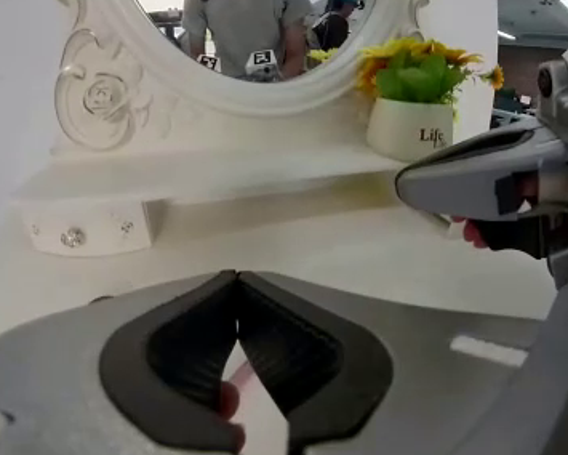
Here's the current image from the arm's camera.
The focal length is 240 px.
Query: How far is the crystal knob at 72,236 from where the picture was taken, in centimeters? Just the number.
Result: 23
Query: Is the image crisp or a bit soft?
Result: A bit soft and blurry
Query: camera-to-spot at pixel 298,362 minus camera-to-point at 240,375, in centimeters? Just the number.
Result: -11
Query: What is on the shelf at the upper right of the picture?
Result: It is a white pot holding yellow flowers and green leaves.
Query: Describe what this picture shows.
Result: A gripper with black jaws is held in front of a white vanity table with a mirror, a small drawer and a pot of yellow flowers, while another gripper reaches in from the right.
